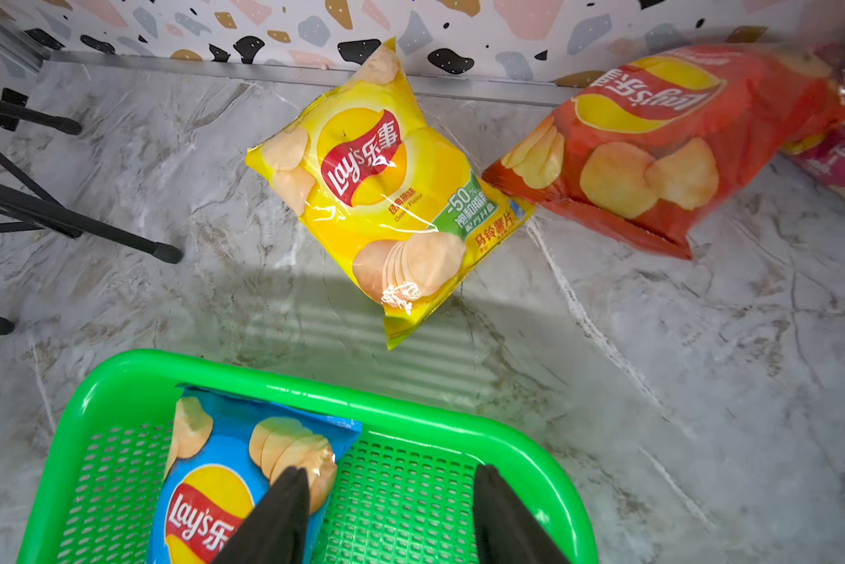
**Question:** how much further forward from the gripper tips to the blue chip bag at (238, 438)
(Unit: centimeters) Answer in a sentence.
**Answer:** Counting only the direction the gripper points, the blue chip bag at (238, 438) is ahead of the jaw tips by 11.3 cm.

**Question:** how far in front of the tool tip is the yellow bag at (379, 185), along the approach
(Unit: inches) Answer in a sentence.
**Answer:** The fingertips would draw level with the yellow bag at (379, 185) after a forward move of 8.0 in.

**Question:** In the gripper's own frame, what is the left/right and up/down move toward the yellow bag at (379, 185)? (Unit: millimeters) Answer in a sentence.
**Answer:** Aligning the claw with the yellow bag at (379, 185) in the gripper's frame takes 11 mm left and 42 mm up.

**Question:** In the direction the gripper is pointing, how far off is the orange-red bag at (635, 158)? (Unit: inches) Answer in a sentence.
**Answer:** The axial distance from the jaws to the orange-red bag at (635, 158) is 5.9 in.

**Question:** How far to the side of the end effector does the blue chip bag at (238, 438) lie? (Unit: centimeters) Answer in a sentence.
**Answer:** The left-right offset of the blue chip bag at (238, 438) with respect to the end effector is 11.6 cm left.

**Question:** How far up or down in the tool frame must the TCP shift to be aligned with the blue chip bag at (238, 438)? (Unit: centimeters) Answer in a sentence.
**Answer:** The gripper's vertical error to the blue chip bag at (238, 438), expressed in its own frame, is 11.3 cm down.

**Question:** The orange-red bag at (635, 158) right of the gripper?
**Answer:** yes

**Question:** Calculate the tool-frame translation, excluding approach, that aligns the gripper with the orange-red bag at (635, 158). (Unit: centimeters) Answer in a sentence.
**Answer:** Aligning the claw with the orange-red bag at (635, 158) in gripper coordinates takes 14.5 cm right and 6.7 cm up.

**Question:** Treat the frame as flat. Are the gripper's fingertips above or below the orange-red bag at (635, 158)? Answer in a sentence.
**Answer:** In the frame, the gripper's fingertips are below the orange-red bag at (635, 158).

